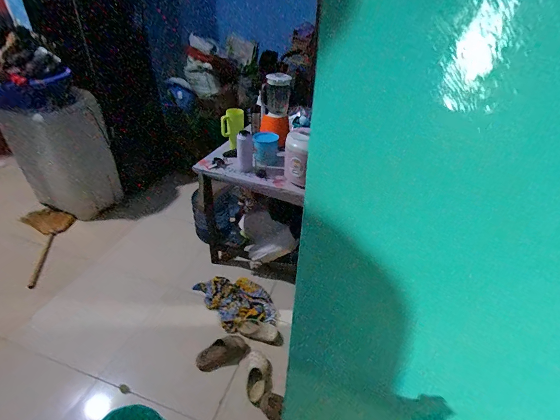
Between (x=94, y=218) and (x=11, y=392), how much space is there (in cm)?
121.5

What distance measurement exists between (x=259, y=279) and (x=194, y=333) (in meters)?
0.494

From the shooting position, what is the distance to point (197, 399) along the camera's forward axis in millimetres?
1462

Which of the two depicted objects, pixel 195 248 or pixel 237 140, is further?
pixel 195 248

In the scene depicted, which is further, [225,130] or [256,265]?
[256,265]

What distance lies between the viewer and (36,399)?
5.535 feet

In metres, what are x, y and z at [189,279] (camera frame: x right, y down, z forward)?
(-0.599, 0.456, 2.069)

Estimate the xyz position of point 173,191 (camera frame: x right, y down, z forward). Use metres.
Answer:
(-0.801, -0.143, 2.370)

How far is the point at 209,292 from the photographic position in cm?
185.9

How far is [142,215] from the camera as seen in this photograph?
227.9 cm

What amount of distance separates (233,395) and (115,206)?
5.341 ft

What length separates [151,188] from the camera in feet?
7.658

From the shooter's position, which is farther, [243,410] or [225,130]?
[225,130]

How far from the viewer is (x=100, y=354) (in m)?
1.768

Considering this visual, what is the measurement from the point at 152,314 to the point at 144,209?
2.607 feet

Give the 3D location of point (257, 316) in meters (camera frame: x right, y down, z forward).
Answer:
(-0.125, 0.593, 1.754)

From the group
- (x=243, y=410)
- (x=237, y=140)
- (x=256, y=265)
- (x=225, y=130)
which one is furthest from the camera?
(x=256, y=265)

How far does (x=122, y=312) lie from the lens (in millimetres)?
1942

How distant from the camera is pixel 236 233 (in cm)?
210.1

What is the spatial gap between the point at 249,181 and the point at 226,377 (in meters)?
1.016

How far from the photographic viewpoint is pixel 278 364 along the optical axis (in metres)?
1.485

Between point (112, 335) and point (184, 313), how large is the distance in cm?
41.9

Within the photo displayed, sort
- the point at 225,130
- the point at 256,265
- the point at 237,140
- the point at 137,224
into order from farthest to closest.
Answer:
1. the point at 137,224
2. the point at 256,265
3. the point at 225,130
4. the point at 237,140
